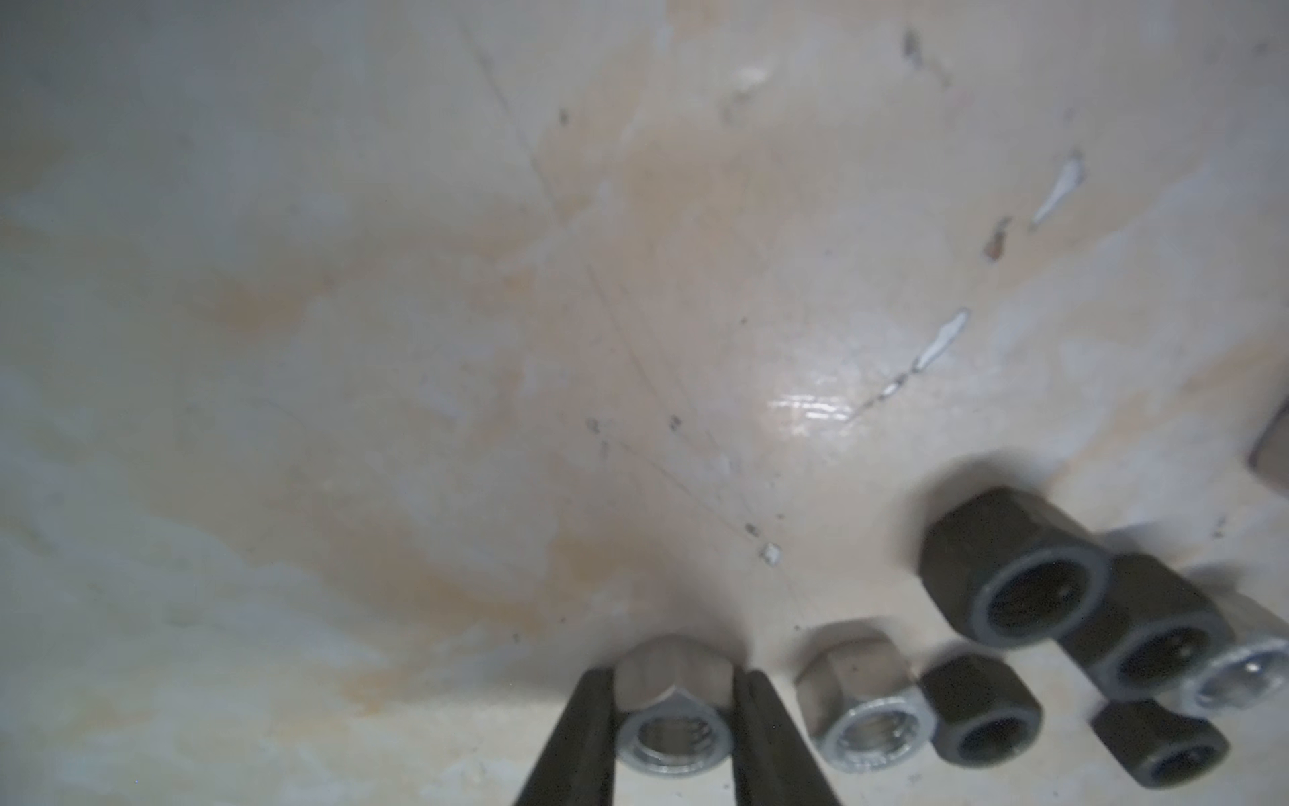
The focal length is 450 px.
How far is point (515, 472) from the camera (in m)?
0.07
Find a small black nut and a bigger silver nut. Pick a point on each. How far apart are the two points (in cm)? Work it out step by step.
Small black nut: pixel (1161, 745), depth ~ 10.3 cm
Bigger silver nut: pixel (866, 709), depth ~ 8.6 cm
Gap across the image ~ 7.8 cm
Depth gap = 10.3 - 8.6 = 1.7 cm
Total distance = sqrt(gap across the image**2 + depth gap**2) = sqrt(7.8**2 + 1.7**2) = 8.0 cm
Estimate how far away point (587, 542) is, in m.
0.08
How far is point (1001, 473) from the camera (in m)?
0.08
